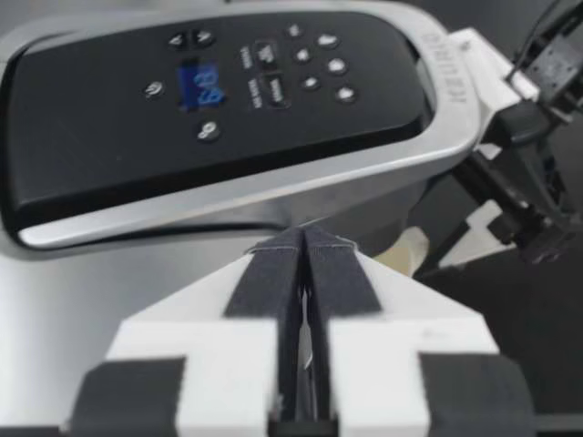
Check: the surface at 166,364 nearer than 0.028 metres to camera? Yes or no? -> No.
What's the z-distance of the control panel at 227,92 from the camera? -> Approx. 0.239 metres.
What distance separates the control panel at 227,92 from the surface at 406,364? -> Approx. 0.195 metres.
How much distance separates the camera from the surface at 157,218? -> Approx. 0.217 metres.
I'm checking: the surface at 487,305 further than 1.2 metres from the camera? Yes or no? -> No.
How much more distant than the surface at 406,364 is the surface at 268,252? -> Approx. 0.041 metres.
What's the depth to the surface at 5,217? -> Approx. 0.220 metres.
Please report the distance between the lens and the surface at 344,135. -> Approx. 0.232 metres.
